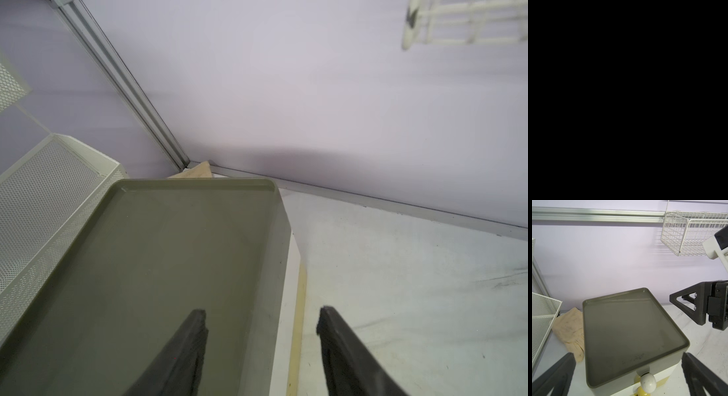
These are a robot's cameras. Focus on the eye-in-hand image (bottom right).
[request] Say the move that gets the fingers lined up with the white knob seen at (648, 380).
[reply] It needs 33mm right and 127mm down.
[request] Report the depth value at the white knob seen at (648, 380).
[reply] Somewhere near 197mm.
